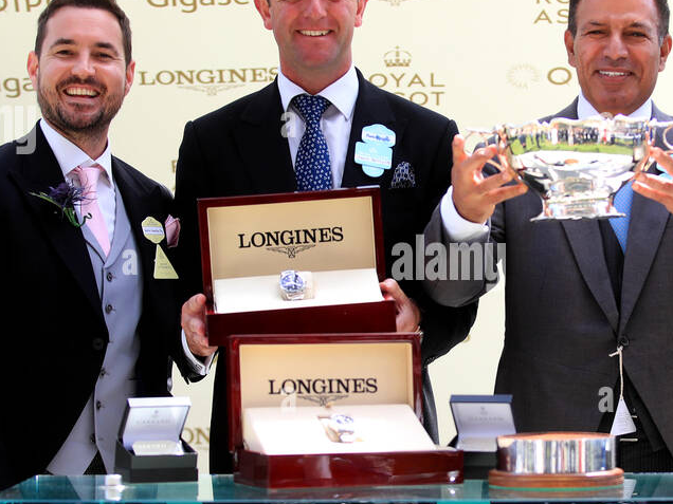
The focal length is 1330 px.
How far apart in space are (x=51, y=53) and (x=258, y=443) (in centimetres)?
167

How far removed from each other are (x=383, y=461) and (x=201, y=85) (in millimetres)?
2792

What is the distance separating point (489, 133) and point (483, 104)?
1993 mm

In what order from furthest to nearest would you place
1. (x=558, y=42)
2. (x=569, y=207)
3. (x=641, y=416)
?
(x=558, y=42) > (x=641, y=416) > (x=569, y=207)

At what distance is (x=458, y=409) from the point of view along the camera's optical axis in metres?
2.65

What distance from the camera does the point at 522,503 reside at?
88.9 inches

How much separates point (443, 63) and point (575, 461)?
2.75m

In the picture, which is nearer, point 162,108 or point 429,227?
point 429,227

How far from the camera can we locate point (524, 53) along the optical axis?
4877 millimetres

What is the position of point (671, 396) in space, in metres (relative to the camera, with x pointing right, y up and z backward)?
(0.85, -0.37, -3.29)

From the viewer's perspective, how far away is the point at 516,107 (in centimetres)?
489

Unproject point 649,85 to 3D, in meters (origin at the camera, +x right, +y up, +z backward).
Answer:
(0.82, 0.44, -3.47)

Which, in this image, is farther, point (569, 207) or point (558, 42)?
point (558, 42)

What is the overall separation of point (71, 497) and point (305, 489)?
1.39 feet

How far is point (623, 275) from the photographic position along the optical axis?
339 cm

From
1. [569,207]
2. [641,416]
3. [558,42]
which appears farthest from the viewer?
[558,42]

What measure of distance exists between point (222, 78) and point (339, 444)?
2.72 metres

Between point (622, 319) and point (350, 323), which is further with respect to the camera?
point (622, 319)

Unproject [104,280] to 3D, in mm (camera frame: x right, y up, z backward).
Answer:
(-610, -77, -3572)

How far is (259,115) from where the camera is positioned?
361 cm

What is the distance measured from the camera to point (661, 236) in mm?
3417

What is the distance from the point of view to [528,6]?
4.86 meters

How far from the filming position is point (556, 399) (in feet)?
11.0
